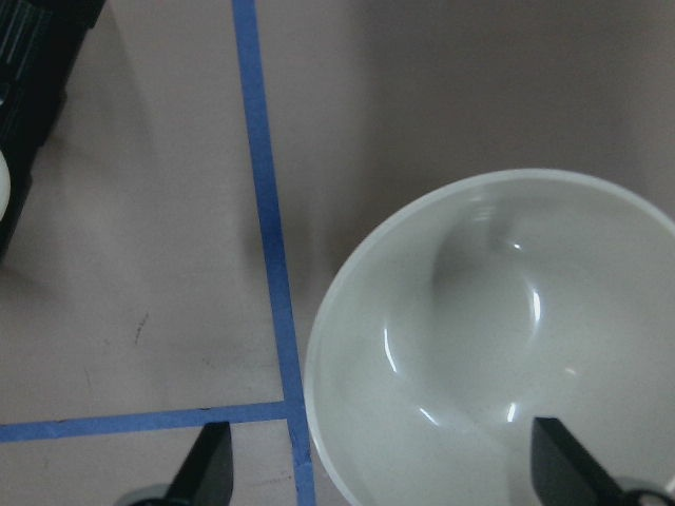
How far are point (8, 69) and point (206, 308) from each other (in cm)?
12.7

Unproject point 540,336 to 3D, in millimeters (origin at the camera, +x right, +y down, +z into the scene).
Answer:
(97, 40, 238)

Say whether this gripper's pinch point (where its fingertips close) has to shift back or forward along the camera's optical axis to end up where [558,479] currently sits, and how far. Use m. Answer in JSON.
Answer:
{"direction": "back", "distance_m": 0.034}

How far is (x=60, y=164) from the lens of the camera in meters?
0.219

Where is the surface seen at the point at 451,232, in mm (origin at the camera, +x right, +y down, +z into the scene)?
(52, -11, 229)

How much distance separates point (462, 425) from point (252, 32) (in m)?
0.205

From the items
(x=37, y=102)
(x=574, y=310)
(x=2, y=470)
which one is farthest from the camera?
(x=2, y=470)

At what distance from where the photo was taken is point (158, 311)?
0.770 feet

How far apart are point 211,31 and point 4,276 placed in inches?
5.86

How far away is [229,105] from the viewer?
21.6 centimetres

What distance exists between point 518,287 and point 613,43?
116mm

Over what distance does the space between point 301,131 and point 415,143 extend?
52 mm

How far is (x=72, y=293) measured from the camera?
0.232 metres

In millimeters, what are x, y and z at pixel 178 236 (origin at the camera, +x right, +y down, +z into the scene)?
(-75, -9, 227)

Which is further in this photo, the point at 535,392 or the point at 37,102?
the point at 535,392

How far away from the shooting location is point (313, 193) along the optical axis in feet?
0.736

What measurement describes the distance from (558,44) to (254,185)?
148 mm

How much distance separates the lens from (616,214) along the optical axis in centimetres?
17.2

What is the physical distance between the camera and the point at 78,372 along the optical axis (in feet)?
0.787

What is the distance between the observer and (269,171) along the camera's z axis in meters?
0.222

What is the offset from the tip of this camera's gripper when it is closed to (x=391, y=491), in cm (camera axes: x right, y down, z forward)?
(0.9, 3.9, 3.9)

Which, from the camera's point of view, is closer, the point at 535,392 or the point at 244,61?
the point at 244,61

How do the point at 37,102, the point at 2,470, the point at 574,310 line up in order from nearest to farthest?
1. the point at 37,102
2. the point at 574,310
3. the point at 2,470

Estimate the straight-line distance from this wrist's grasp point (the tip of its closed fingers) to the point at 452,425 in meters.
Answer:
0.091

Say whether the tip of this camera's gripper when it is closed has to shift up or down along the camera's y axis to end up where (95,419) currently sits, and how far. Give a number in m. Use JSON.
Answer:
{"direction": "down", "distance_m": 0.025}

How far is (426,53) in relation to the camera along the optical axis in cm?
21.3

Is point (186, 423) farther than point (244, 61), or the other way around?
point (186, 423)
